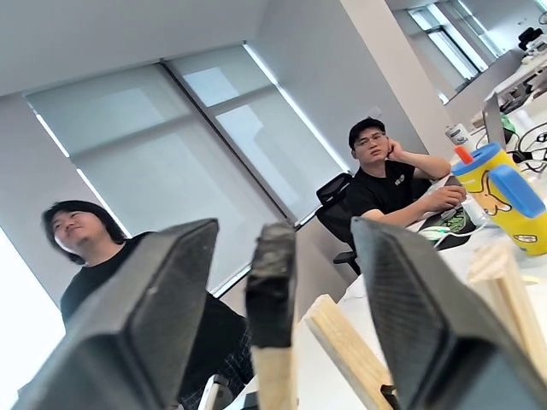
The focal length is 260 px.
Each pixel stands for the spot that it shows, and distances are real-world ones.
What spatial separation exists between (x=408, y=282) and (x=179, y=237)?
2.55 inches

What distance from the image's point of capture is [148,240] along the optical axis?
80mm

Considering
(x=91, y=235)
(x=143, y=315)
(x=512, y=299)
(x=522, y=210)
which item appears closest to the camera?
(x=143, y=315)

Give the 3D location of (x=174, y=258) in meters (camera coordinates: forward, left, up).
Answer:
(0.071, 0.028, -0.011)

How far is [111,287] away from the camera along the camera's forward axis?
0.215 ft

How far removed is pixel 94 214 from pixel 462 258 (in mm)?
1274

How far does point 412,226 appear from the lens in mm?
1012

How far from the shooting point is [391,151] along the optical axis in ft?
4.21

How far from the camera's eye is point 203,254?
8.8 centimetres

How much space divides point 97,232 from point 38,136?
1191 millimetres

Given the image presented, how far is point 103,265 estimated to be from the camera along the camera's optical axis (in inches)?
40.25

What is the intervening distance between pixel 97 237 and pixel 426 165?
58.01 inches

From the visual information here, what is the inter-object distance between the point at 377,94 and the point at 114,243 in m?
2.06

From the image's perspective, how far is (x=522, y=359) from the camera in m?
0.04

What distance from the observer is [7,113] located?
1625mm

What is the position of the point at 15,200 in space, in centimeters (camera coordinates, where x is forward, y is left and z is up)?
(153.8, 156.6, 10.7)

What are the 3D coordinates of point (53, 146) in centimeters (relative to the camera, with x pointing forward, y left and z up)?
(167.7, 145.2, 46.5)

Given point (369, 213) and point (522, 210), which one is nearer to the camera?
point (522, 210)

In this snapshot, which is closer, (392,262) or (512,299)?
(392,262)

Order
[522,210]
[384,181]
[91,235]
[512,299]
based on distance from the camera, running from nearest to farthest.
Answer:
[512,299], [522,210], [91,235], [384,181]

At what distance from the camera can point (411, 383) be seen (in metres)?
0.07

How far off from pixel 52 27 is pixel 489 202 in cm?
224.2

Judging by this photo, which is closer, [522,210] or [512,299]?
[512,299]
